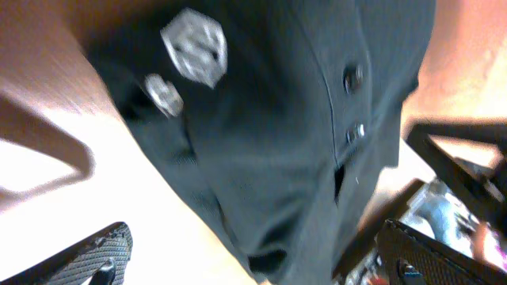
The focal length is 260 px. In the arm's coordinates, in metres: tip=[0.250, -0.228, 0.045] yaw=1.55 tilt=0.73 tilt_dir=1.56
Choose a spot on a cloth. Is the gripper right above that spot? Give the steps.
Cloth: pixel (256, 157)
Spot straight below the gripper: (195, 184)
Gap right in the image ≈ 0.022 m
Gap up in the image ≈ 0.014 m
Image right, in the arm's axes = (cos(yaw), sin(yaw)) = (cos(1.55), sin(1.55)) = (0.021, 1.000)
Image up, in the arm's axes = (-sin(yaw), cos(yaw)) = (-1.000, 0.021)
Move = gap right × image right + gap up × image up = 0.022 × (0.021, 1.000) + 0.014 × (-1.000, 0.021) = (-0.014, 0.022) m
New position = tip + move = (0.250, -0.228) + (-0.014, 0.022) = (0.236, -0.206) m
Length of the move = √((-0.014)² + 0.022²) = 0.026 m
Lined up (within 0.02 m)? 0.026 ≥ 0.02, so no
